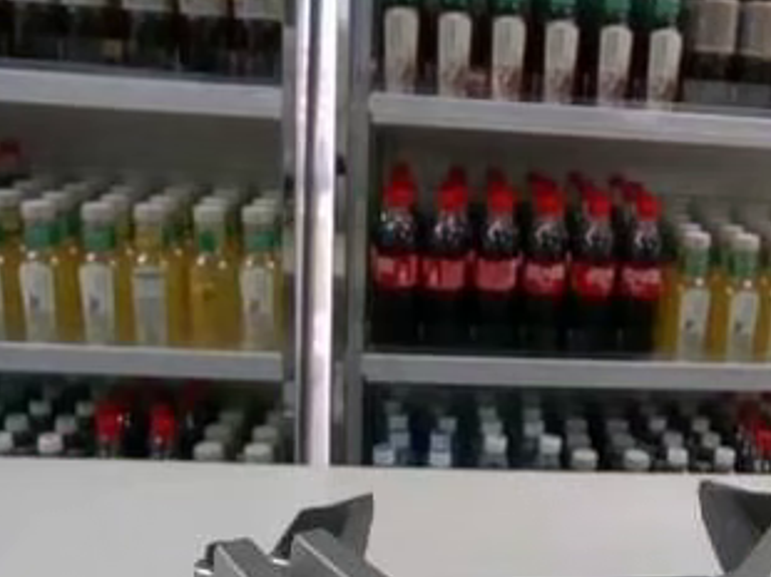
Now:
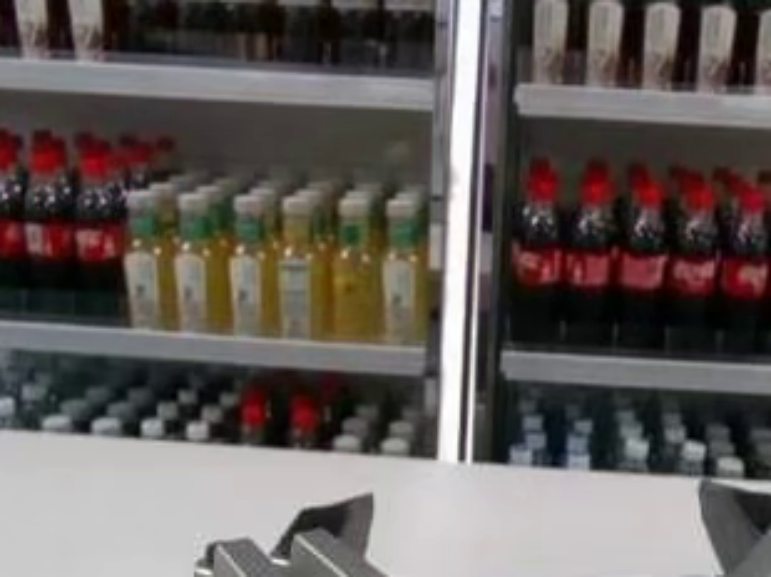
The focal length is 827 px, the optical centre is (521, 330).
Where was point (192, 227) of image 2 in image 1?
[38, 235]
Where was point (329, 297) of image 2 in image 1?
[186, 304]
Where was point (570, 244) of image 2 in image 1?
[427, 249]
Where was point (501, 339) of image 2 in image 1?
[361, 342]
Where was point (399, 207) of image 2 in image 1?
[255, 213]
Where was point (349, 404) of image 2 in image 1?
[212, 410]
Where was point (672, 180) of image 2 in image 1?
[530, 185]
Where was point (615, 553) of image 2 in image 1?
[435, 544]
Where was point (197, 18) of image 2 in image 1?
[36, 20]
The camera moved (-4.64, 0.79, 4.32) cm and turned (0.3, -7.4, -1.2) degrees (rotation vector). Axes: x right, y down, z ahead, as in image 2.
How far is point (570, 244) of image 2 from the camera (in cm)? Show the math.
In image 1: (427, 249)
Lens distortion: small
Corrected for the turn = (427, 249) rotated by (-0.3, 7.4, 1.2) degrees = (536, 253)
Parallax in x = 536 - 570 = -34 px
Pixels from centre = 536 - 521 = 15 px
Depth = (focal length * move right - pixels from centre * move ahead) / parallax = (827 * (-4.64) - 15 * 4.32) / (-34) = (-3837.28 - 64.8) / (-34) = -3902.08 / (-34) = 114.8 cm
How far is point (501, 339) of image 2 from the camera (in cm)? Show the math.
In image 1: (361, 342)
Lens distortion: small
Corrected for the turn = (361, 342) rotated by (-0.3, 7.4, 1.2) degrees = (469, 344)
Parallax in x = 469 - 501 = -32 px
Pixels from centre = 469 - 521 = -52 px
Depth = (focal length * move right - pixels from centre * move ahead) / parallax = (827 * (-4.64) - (-52) * 4.32) / (-32) = (-3837.28 - (-224.64)) / (-32) = -3612.64 / (-32) = 112.9 cm
